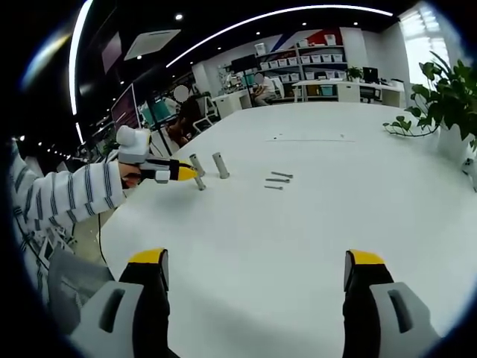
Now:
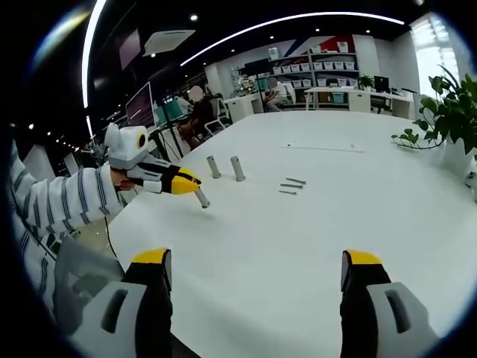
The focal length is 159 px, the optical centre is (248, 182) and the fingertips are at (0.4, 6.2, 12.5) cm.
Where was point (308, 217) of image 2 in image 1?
[297, 213]
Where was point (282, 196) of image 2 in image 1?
[269, 191]
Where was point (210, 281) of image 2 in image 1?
[208, 278]
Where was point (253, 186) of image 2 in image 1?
[239, 182]
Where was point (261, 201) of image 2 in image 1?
[246, 198]
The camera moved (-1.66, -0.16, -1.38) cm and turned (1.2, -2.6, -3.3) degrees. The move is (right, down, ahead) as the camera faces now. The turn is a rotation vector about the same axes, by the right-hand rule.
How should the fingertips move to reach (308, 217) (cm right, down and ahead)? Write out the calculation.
Same point in image 1: (297, 213)
Lens distortion: small
Without the rotation = (297, 213) rotated by (-1.2, 2.6, 3.3) degrees = (303, 220)
Disparity in x = 303 - 308 = -5 px, too small to triangulate
Depth by eye ≈ 26.1 cm
Right of the camera ≈ 10.6 cm
Down from the camera ≈ 6.1 cm
Offset = (right, down, depth) - fingertips = (10.6, 6.1, 26.1) - (0.4, 6.2, 12.5) = (10.2, -0.1, 13.6) cm
Between the fingers? no
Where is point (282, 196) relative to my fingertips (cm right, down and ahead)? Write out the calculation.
Same point in image 1: (269, 191)
Lens distortion: small
Without the rotation = (269, 191) rotated by (-1.2, 2.6, 3.3) degrees = (276, 196)
Disparity in x = 276 - 282 = -6 px, too small to triangulate
Depth by eye ≈ 32.5 cm
Right of the camera ≈ 7.1 cm
Down from the camera ≈ 2.8 cm
Offset = (right, down, depth) - fingertips = (7.1, 2.8, 32.5) - (0.4, 6.2, 12.5) = (6.7, -3.4, 20.0) cm
Between the fingers? no
